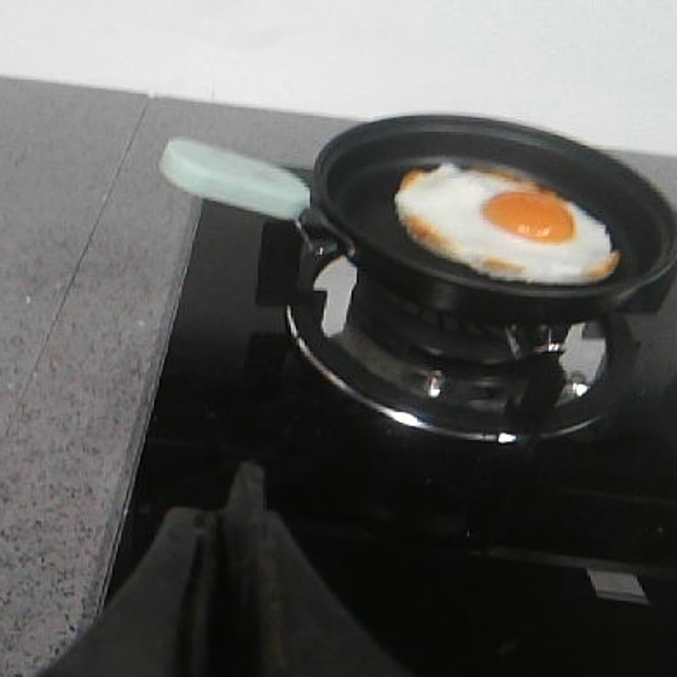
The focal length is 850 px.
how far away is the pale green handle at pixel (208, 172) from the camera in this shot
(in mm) 327 mm
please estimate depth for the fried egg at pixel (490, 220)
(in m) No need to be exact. 0.40 m
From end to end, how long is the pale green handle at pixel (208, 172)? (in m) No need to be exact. 0.06 m
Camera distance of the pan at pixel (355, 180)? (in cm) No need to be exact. 43 cm
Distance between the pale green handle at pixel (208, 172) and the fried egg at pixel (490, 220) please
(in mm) 149 mm
